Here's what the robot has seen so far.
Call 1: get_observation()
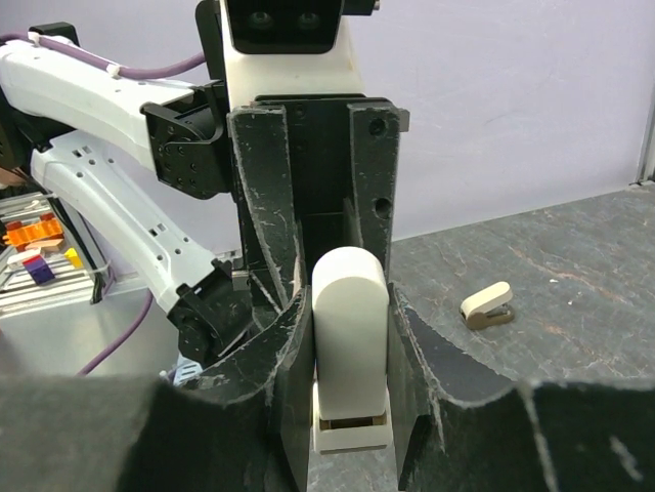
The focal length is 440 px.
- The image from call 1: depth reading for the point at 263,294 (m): 0.208
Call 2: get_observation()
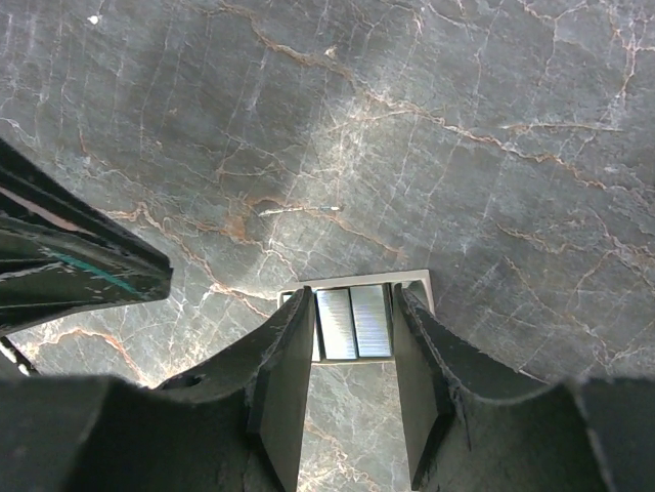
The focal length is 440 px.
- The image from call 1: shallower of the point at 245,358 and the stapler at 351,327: point at 245,358
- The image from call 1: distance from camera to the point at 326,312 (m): 0.122
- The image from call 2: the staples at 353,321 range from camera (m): 0.161
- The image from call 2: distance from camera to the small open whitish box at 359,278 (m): 0.164
